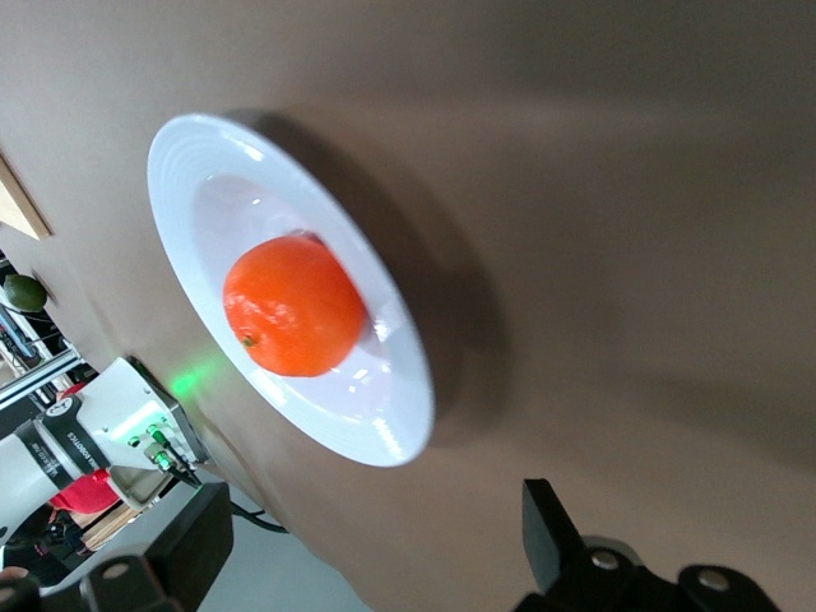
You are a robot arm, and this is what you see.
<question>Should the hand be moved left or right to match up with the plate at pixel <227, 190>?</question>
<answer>left</answer>
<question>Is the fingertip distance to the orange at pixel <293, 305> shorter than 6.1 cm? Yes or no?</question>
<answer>no</answer>
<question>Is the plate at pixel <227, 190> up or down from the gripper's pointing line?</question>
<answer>up</answer>
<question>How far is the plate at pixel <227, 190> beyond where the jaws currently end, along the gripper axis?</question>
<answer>4.6 in</answer>
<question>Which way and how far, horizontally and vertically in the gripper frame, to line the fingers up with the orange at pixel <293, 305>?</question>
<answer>1.7 in left and 2.1 in up</answer>
